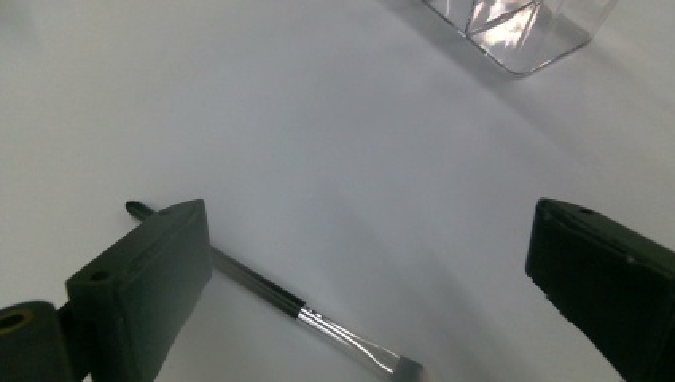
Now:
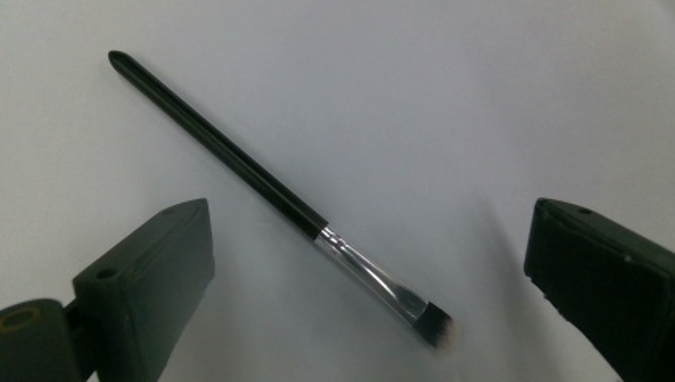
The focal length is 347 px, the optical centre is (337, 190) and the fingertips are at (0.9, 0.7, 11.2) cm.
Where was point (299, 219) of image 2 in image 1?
[281, 304]
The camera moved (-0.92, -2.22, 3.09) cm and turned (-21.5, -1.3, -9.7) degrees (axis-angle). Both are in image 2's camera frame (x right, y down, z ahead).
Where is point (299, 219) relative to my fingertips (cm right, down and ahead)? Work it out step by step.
Same point in image 1: (281, 304)
Lens distortion: small
Without the rotation = (281, 304) rotated by (21.5, 1.3, 9.7) degrees = (285, 161)
Shift in y = 161 − 219 = -58 px
Pixels from centre = 161 − 190 = -29 px
Depth = (focal length × move down − pixels from centre × move ahead) / shift = (347 × (-2.22) − (-29) × 3.09) / (-58) = (-770.34 − (-89.61)) / (-58) = -680.73 / (-58) = 11.7 cm
Right of the camera = (x − centre x) × depth / focal length = (299 − 337) × 11.7 / 347 = -1.3 cm
Down from the camera = (y − centre y) × depth / focal length = (219 − 190) × 11.7 / 347 = 1.0 cm
Offset = (right, down, depth) − fingertips = (-1.3, 1.0, 11.7) − (0.9, 0.7, 11.2) = (-2.2, 0.3, 0.5) cm
If I closed now, would that point be between the fingertips? maybe
